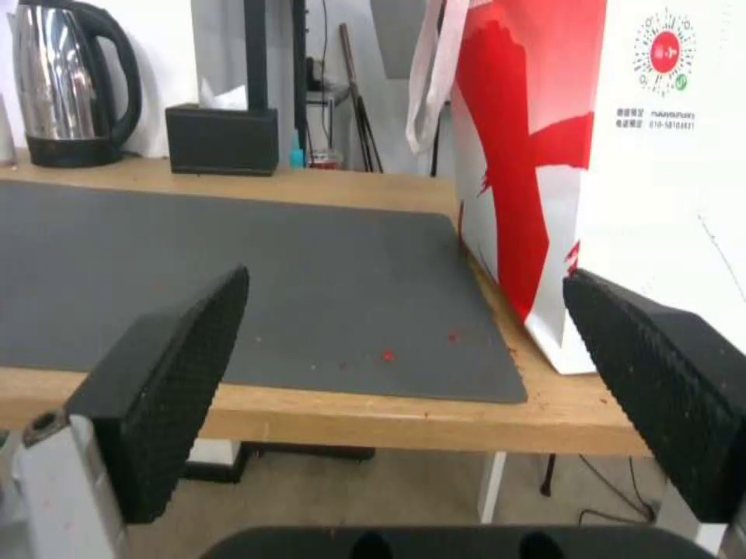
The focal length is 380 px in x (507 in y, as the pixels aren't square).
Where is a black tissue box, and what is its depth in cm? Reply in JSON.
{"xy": [210, 140], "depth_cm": 76.1}
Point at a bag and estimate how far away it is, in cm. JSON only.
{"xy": [589, 103], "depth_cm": 27.6}
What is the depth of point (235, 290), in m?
0.112
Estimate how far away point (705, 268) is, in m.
0.295
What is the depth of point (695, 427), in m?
0.076
